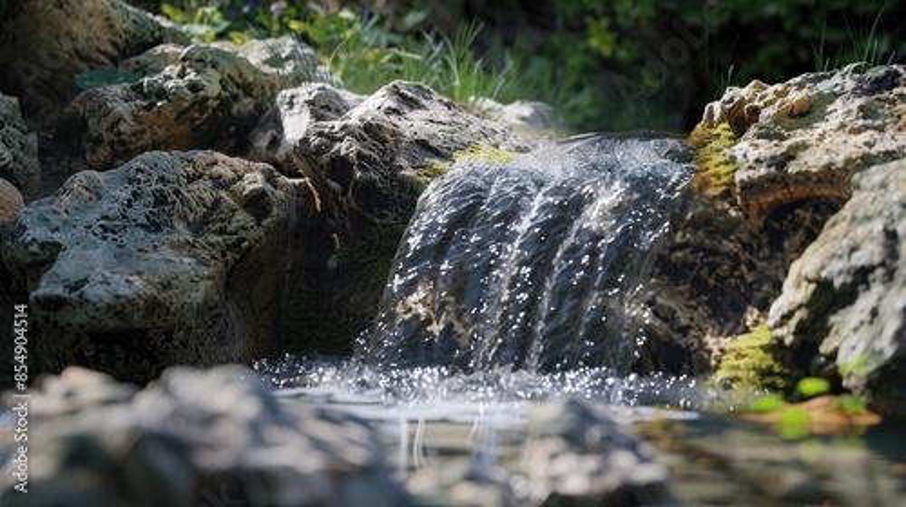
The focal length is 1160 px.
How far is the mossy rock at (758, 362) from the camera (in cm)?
312.7
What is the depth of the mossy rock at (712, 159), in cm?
370.7
